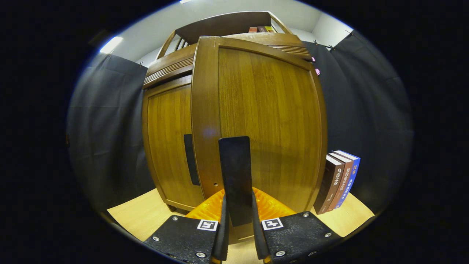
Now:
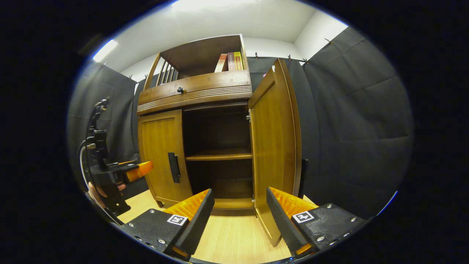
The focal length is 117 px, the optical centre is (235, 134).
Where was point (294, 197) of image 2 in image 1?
on the gripper
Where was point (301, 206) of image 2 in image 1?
on the gripper
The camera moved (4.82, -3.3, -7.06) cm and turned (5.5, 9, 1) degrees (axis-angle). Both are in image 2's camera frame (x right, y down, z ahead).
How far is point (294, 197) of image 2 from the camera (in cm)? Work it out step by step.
Match in image 1: it moves with the camera, so can't triangulate
Depth by eye ≈ 8.8 cm
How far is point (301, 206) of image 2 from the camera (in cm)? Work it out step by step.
Match in image 1: it moves with the camera, so can't triangulate
Depth by eye ≈ 7.0 cm
